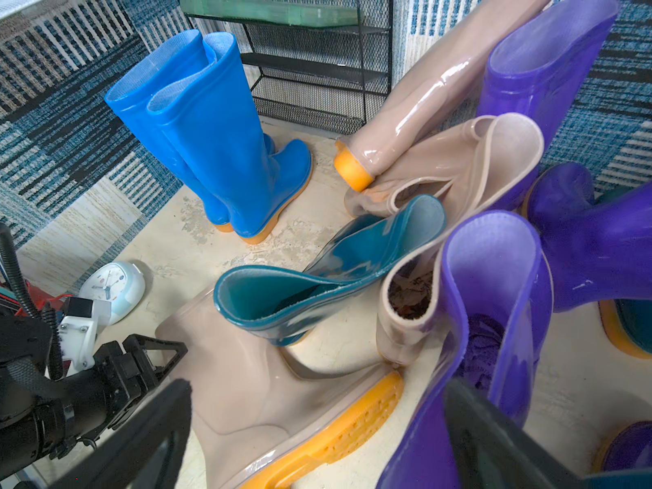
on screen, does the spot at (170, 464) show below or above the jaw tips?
In the shot, the spot at (170, 464) is below the jaw tips.

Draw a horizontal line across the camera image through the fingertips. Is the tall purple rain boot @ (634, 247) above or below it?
In the camera image, the tall purple rain boot @ (634, 247) is above the fingertips.

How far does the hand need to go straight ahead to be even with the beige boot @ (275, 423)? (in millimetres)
About 136mm along the axis.

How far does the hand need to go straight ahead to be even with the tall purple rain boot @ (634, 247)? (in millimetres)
About 161mm along the axis.

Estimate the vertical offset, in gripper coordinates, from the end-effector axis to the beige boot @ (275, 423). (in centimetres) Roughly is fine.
The gripper should go 23cm down.

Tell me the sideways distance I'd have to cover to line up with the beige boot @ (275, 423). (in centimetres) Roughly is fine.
I'd say 5cm left.

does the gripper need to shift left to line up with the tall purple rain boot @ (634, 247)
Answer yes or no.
No.

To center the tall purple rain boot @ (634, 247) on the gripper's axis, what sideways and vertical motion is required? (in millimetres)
You'd move 285mm right and 27mm down.

